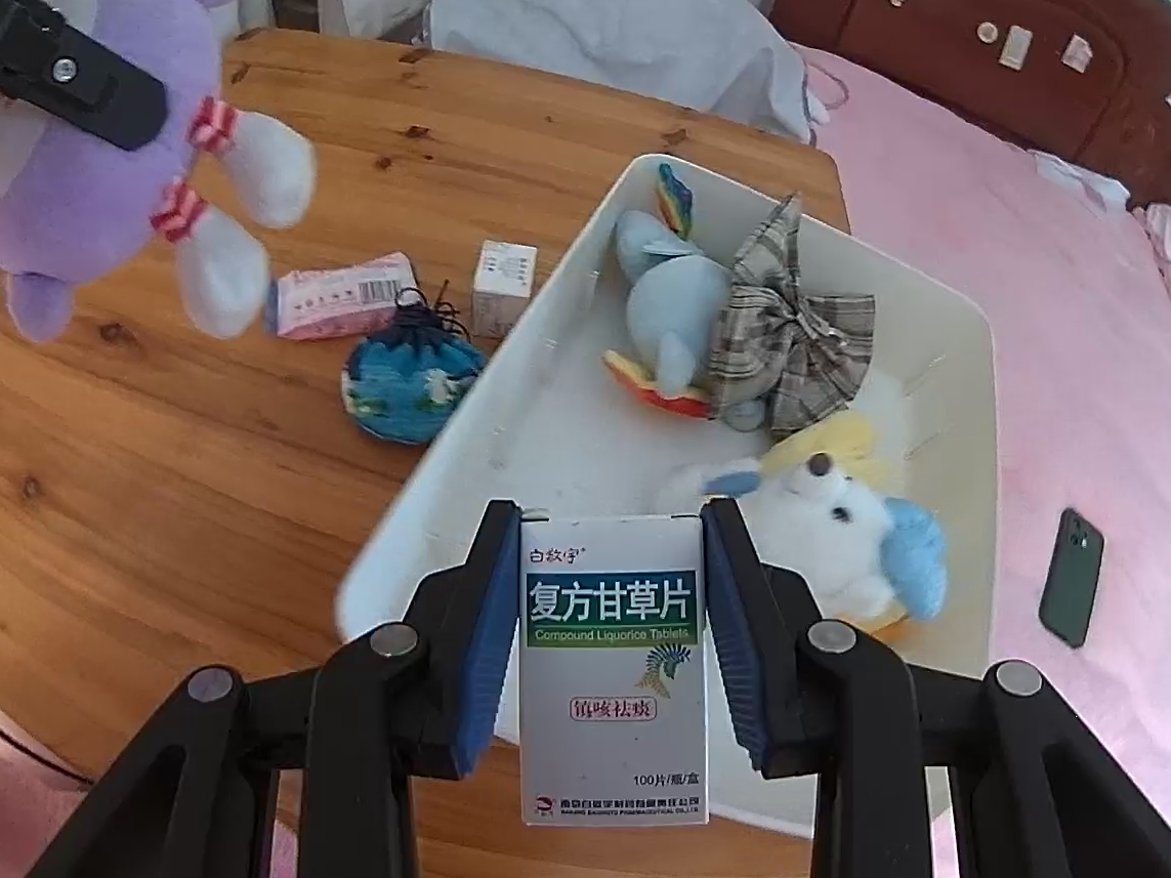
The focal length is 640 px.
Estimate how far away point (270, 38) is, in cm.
54.2
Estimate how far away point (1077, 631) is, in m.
0.46
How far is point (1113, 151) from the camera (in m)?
0.99
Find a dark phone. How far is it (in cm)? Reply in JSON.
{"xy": [1072, 589], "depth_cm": 48.6}
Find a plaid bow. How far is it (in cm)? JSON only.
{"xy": [790, 328], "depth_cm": 34.3}
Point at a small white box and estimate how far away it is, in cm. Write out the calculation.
Location: (503, 287)
Opposite edges: (495, 338), (509, 243)
Size in pixels = sqrt((509 - 495)**2 + (338 - 243)**2) = 96 px
Physical size ~ 5.5 cm
Distance from the camera = focal length * physical size / size in pixels = 640 * 5.5 / 96 = 36.7 cm
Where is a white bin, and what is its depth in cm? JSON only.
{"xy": [493, 379], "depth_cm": 25.1}
